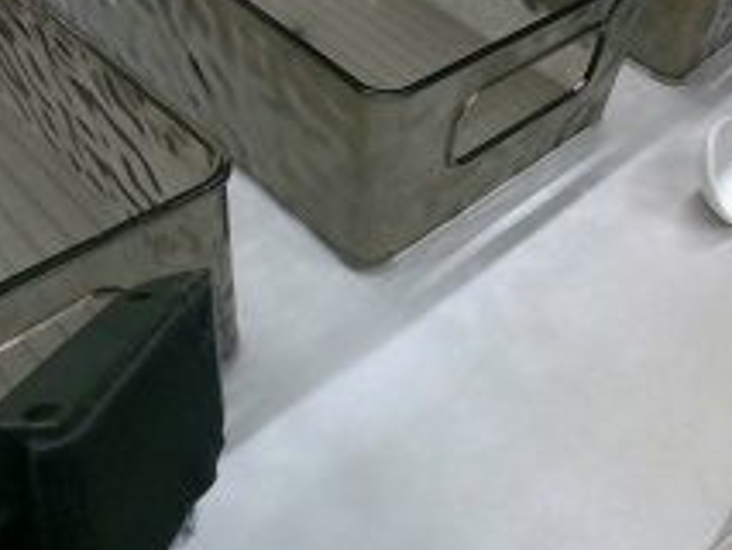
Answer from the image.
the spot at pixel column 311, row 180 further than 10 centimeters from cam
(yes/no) yes
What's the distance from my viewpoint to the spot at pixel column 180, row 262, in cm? Estimated at 18.8 centimeters.
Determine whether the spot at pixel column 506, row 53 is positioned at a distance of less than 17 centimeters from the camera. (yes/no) no
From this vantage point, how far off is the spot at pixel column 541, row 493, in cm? 21.2 centimeters from the camera.
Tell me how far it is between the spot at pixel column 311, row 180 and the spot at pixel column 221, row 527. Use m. They're about 0.112 meters apart.
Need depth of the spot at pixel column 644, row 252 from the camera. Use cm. Roughly 27.6 centimeters from the viewpoint.
